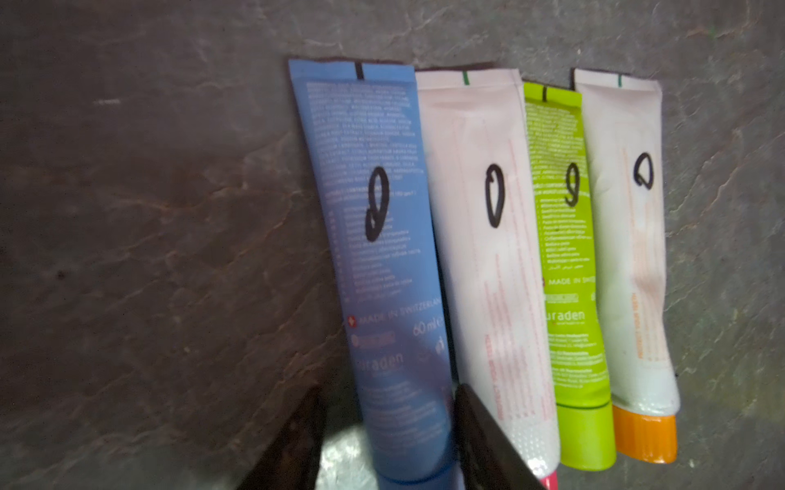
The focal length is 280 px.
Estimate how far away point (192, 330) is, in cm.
8.6
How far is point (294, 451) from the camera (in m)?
0.07
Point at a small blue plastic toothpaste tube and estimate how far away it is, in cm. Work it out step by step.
Location: (358, 108)
Endpoints: (336, 279), (436, 265)
Size in pixels = √((436 - 336)² + (279 - 265)²) = 101 px
Actual size ≈ 3.4 cm
Depth = focal length · actual size / size in pixels = 280 · 3.4 / 101 = 9.4 cm
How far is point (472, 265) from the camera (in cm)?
9.9
